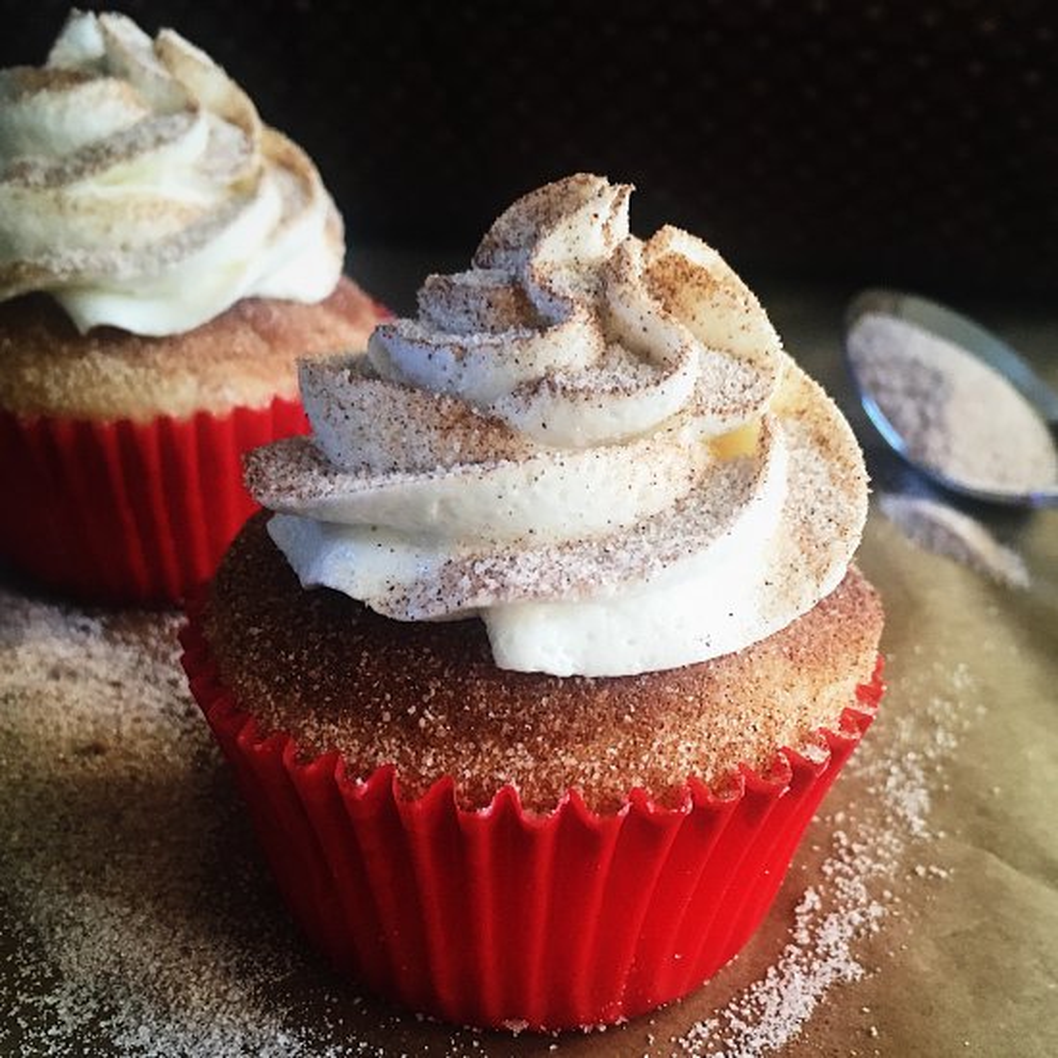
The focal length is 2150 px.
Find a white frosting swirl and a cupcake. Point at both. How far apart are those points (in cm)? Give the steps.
White frosting swirl: at (572, 453), depth ≈ 21.1 cm
Cupcake: at (547, 626), depth ≈ 20.6 cm
Offset in the image plane ≈ 1.7 cm
Depth offset = 21.1 − 20.6 = 0.5 cm
Straight-line distance = √(offset in the image plane² + depth offset²) = √(1.7² + 0.5²) = 1.8 cm
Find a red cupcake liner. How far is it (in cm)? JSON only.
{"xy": [522, 874], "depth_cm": 21.3}
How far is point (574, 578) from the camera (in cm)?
20.4
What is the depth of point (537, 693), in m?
0.210
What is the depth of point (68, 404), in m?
0.277
